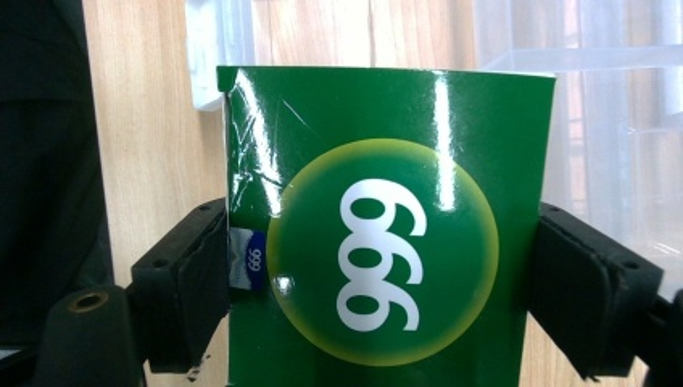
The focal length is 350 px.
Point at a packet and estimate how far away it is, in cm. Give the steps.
Pixel: (385, 158)
Edges: (230, 226), (533, 230)
Size in pixels = sqrt((533 - 230)**2 + (230 - 226)**2) = 303 px
Real size ~ 7.2 cm
Depth = focal length * real size / size in pixels = 350 * 7.2 / 303 = 8.3 cm
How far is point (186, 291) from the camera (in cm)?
6.6
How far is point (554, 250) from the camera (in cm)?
7.7
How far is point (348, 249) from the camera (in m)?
0.083
